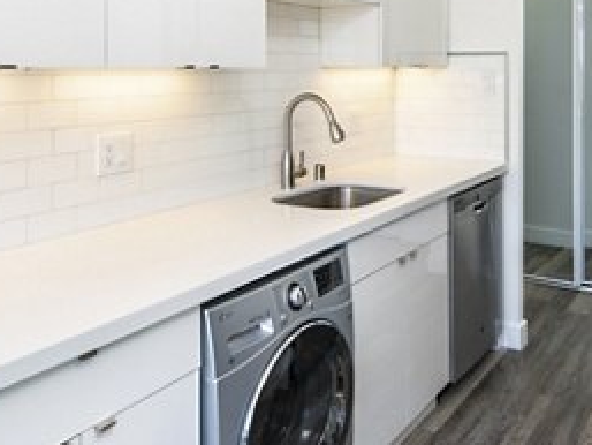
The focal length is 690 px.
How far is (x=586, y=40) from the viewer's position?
12.7 ft

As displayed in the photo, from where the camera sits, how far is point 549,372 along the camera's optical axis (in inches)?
122

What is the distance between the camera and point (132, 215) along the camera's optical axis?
7.29 ft

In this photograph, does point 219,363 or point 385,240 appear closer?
point 219,363

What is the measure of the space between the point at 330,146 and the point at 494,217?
826 mm

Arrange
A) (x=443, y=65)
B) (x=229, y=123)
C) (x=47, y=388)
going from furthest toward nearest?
(x=443, y=65)
(x=229, y=123)
(x=47, y=388)

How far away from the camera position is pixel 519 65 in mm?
3152

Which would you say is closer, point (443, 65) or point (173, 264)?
point (173, 264)

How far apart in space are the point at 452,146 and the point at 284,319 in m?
1.86

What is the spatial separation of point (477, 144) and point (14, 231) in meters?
2.13

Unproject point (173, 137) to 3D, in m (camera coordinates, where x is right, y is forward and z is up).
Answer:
(-0.39, 2.34, 0.29)

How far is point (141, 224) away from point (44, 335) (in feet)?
2.85

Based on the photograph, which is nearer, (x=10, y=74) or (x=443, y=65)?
(x=10, y=74)

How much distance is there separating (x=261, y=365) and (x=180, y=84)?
41.1 inches

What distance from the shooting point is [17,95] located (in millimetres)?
1883

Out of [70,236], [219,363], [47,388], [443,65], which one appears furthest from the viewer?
[443,65]

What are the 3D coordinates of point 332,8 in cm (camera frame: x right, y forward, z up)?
(16, 288, 92)

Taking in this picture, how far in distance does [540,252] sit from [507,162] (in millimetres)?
1563

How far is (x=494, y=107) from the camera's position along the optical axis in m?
3.20

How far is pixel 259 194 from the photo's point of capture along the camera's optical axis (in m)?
2.62

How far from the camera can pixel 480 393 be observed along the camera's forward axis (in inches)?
117

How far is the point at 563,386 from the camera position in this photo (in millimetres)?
2969

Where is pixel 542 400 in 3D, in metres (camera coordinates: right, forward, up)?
(1.03, 2.87, -0.73)
